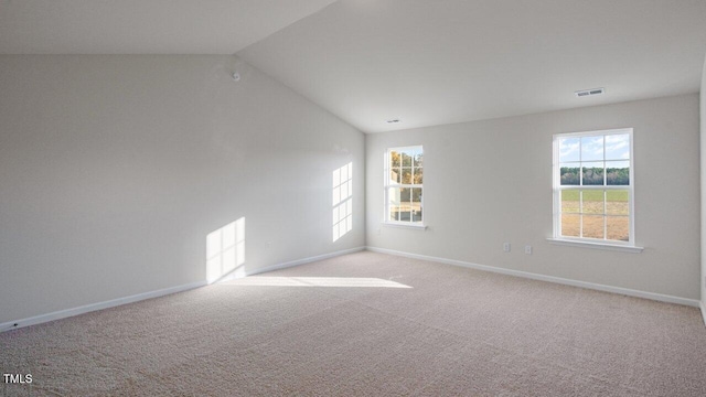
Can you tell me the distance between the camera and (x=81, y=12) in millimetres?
2727

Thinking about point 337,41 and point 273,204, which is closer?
point 337,41

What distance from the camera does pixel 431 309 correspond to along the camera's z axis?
3.76 metres

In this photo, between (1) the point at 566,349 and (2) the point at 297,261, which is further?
(2) the point at 297,261

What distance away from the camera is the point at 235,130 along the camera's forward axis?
16.3 ft

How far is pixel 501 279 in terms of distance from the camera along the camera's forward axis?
4910 millimetres

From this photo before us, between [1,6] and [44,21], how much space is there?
359 mm

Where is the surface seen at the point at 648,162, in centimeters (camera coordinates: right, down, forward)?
(327, -40, 405)

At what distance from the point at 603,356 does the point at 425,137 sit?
4.08 m

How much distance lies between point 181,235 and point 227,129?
1.50m

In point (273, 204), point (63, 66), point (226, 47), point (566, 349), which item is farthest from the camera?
point (273, 204)

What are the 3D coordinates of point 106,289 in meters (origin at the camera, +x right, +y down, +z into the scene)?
(-2.59, 0.96, 3.84)

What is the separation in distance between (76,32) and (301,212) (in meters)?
3.55

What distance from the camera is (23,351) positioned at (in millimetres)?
2867

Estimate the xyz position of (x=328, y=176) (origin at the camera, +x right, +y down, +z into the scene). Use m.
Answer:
(-0.43, -0.37, 6.26)

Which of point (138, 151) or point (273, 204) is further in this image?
point (273, 204)

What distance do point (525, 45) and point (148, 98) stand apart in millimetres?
4045

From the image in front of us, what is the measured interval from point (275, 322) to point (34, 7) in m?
3.01

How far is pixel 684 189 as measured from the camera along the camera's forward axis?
3.84 metres

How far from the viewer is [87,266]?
3.71m

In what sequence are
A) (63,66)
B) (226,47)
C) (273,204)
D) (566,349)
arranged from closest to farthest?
(566,349) → (63,66) → (226,47) → (273,204)

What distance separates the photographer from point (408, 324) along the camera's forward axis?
11.0 feet

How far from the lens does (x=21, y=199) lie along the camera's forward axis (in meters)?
3.34
